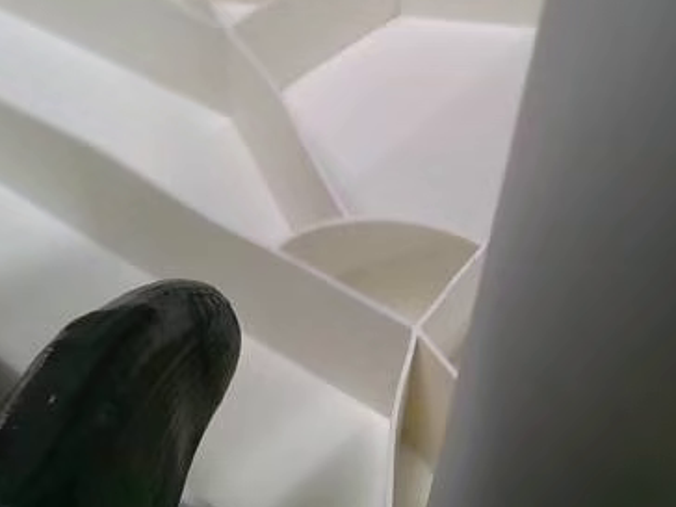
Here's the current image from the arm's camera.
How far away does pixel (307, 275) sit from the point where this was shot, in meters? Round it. about 0.14 meters
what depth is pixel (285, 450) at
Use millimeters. about 135 millimeters
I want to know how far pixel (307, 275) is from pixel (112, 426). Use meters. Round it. about 0.08 meters
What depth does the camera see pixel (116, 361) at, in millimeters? about 72 millimeters
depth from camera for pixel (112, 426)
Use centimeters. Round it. about 7 centimeters
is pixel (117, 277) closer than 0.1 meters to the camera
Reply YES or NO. NO
